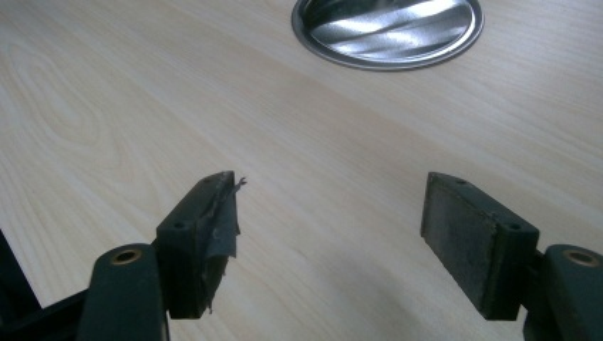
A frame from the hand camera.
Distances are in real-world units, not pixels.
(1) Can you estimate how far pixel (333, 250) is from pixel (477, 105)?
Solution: 4.9 in.
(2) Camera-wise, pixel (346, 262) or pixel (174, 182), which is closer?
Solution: Pixel (346, 262).
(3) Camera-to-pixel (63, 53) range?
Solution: 10.2 in.
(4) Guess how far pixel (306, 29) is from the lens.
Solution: 9.3 in.
